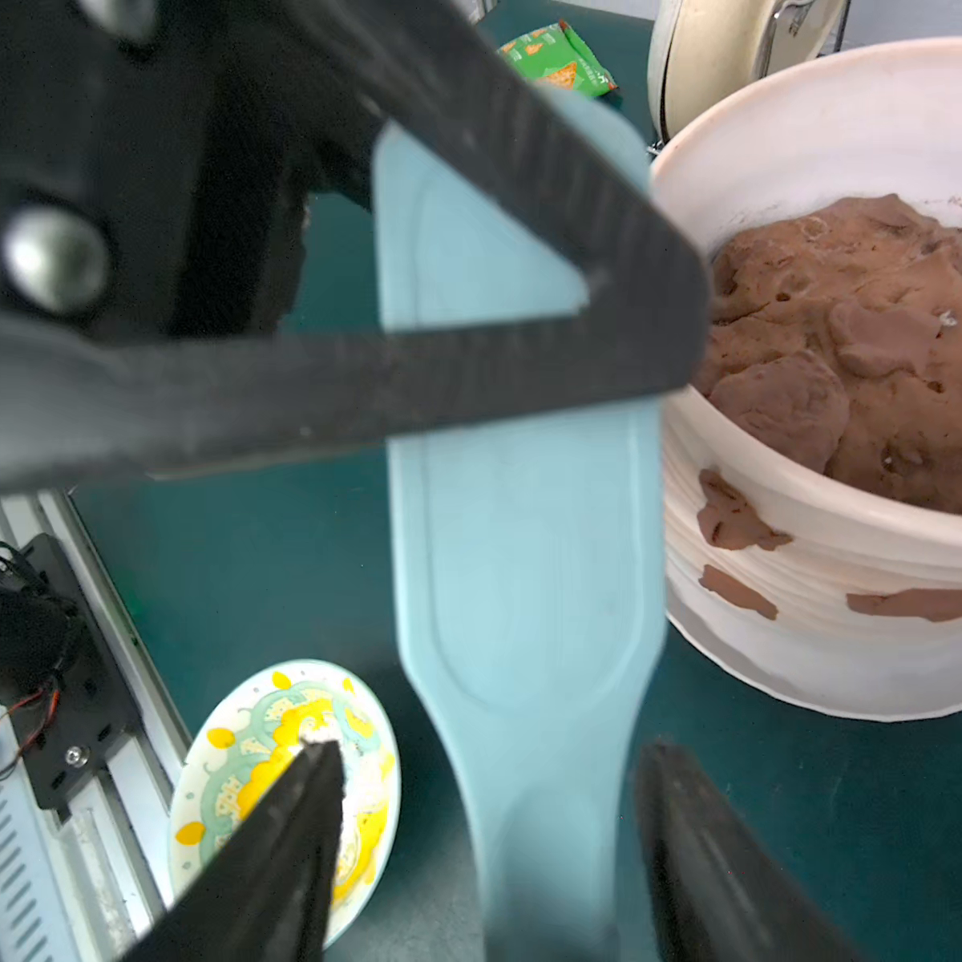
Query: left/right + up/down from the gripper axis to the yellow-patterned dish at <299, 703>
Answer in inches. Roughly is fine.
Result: left 4 in and down 6 in
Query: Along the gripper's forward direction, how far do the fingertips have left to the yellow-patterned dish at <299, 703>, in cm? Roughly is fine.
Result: 15 cm
